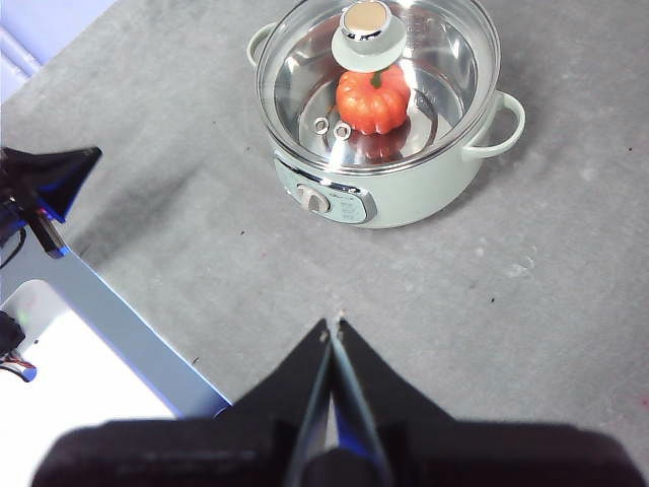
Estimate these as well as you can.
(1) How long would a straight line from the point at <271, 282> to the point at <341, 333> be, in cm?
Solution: 42.1
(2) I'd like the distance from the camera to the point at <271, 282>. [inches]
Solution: 20.9
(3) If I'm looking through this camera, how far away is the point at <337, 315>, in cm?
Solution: 50.3
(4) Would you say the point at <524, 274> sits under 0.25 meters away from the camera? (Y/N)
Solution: N
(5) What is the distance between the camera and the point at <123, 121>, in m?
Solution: 0.664
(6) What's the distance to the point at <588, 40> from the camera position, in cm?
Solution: 58.7
